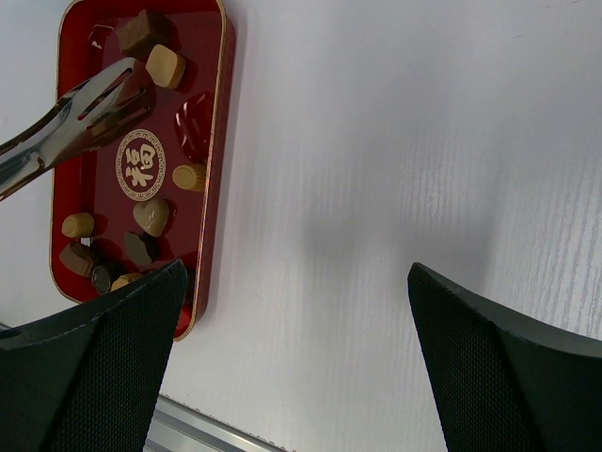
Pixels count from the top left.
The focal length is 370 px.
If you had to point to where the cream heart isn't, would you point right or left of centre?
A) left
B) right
B) right
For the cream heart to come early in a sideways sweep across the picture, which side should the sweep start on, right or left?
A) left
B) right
A) left
